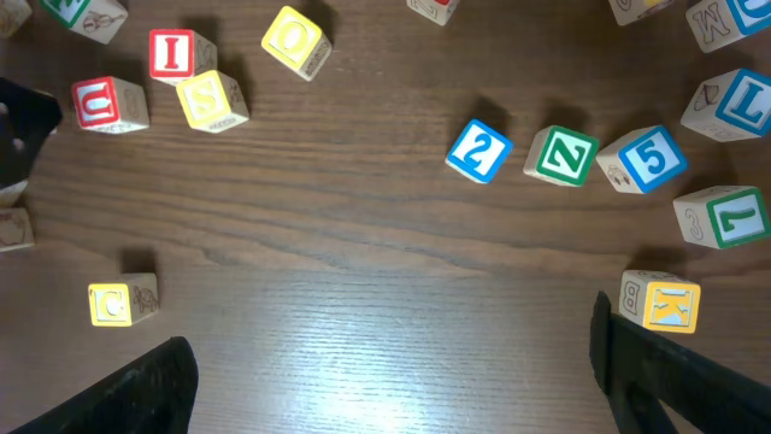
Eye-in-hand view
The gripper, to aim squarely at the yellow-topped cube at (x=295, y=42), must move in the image up.
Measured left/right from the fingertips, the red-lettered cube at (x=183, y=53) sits 12.7 centimeters to the left.
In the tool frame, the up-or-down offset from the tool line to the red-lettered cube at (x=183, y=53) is 6.2 centimeters up.
